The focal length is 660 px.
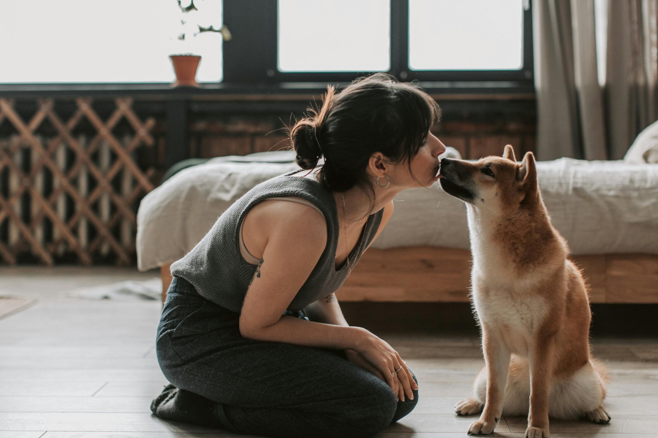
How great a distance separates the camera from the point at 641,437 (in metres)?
1.17

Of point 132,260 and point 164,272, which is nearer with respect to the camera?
point 164,272

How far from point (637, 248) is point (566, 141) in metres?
1.58

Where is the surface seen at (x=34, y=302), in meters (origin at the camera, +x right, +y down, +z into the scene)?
(-1.09, 0.31, 2.45)

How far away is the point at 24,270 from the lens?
3.31 meters

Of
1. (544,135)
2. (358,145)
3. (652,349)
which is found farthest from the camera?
(544,135)

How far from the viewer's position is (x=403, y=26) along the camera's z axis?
3.60 meters

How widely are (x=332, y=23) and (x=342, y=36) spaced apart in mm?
91

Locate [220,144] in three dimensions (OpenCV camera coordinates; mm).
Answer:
(-595, -413, 3631)

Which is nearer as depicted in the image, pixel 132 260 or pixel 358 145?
pixel 358 145

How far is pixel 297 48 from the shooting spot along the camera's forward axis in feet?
12.1

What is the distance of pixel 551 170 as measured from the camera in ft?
6.24

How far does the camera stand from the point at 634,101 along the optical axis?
326cm

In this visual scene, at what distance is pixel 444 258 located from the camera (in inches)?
74.0

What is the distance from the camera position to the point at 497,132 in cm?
358

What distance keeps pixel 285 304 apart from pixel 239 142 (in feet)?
8.53

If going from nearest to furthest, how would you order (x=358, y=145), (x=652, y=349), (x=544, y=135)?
(x=358, y=145)
(x=652, y=349)
(x=544, y=135)

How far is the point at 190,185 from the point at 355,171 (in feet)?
3.12

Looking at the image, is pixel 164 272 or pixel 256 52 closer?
pixel 164 272

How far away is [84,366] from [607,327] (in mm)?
1521

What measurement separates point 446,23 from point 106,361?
8.89 ft

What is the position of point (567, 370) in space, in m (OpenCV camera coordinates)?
(0.43, 0.28, 1.20)

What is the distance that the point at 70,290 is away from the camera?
2736 mm
